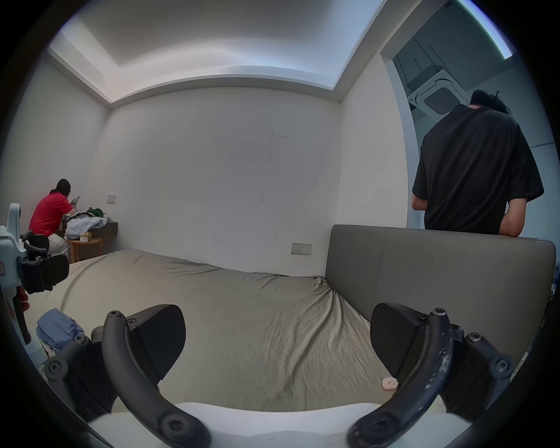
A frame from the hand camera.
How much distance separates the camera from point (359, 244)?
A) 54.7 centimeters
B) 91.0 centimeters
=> B
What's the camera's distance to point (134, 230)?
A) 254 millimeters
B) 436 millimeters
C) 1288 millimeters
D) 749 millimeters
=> C
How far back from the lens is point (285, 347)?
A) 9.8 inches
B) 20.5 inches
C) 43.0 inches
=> B
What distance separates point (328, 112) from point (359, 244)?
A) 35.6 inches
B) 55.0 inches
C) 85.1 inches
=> B
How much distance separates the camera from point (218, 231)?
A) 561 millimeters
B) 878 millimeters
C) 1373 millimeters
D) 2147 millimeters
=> C
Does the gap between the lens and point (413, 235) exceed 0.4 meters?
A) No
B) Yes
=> B
